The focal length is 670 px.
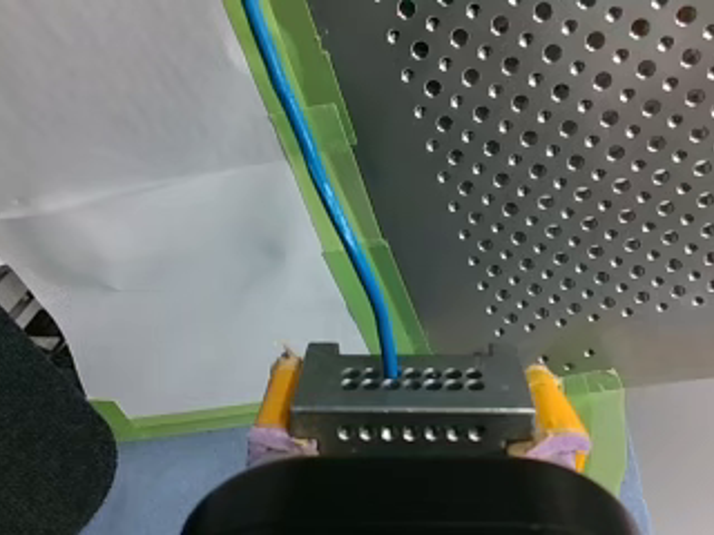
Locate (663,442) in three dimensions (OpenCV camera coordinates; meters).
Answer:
(0.294, 0.168, 0.625)

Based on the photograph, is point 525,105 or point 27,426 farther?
point 27,426

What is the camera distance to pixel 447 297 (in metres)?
0.426

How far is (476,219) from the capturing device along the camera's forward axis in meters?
0.390

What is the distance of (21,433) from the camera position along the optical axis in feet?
1.776

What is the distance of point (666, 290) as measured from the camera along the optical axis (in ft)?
1.275

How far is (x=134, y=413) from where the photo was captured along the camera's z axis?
22.85 inches

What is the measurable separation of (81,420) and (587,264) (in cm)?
43.5

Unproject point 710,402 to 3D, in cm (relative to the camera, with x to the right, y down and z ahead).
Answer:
(32.5, 12.4, 59.7)

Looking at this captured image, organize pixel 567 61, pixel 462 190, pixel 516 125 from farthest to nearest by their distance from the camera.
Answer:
pixel 462 190 > pixel 516 125 > pixel 567 61

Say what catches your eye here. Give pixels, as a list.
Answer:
- metal plug (409, 420)
- blue cable (315, 168)

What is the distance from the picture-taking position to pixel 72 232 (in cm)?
48.3

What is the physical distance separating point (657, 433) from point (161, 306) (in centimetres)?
46.2

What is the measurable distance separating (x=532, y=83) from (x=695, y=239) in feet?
0.427

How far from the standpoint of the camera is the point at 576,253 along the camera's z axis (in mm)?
386

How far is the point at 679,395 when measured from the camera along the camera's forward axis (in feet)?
1.946

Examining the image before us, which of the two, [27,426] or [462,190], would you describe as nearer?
[462,190]
